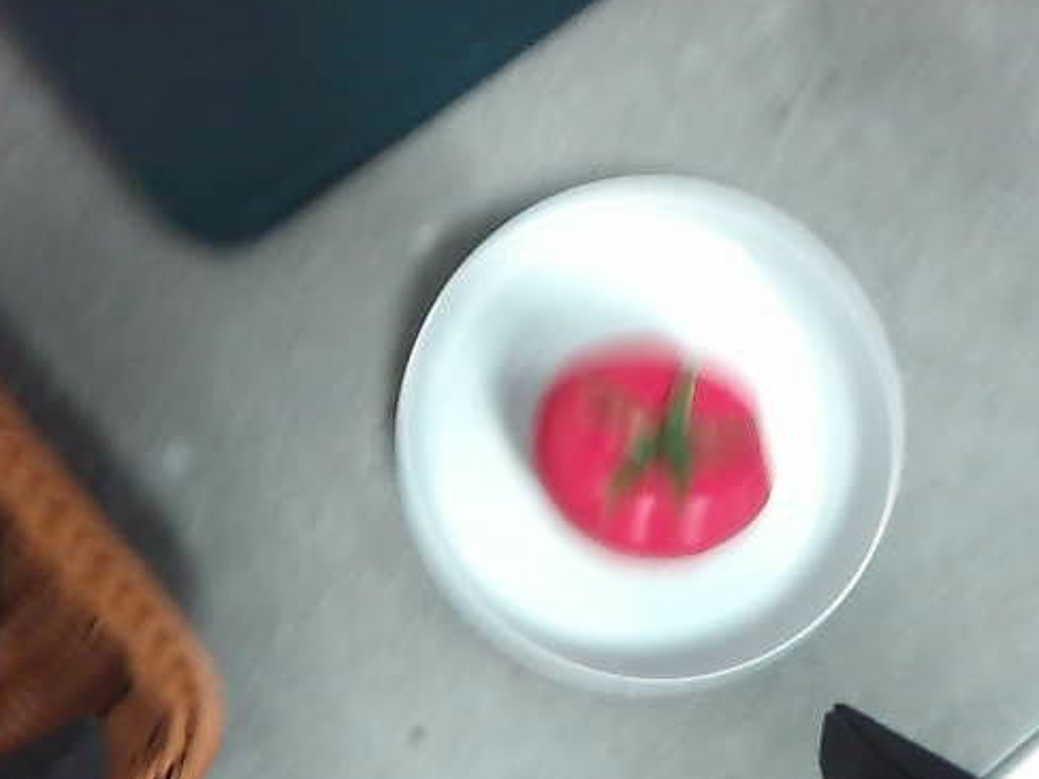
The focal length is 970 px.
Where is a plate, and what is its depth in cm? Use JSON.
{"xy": [474, 528], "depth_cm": 36.7}
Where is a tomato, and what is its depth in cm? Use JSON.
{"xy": [649, 449], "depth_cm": 31.9}
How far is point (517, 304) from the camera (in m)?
0.367
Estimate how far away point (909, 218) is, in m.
0.385
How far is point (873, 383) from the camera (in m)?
0.367
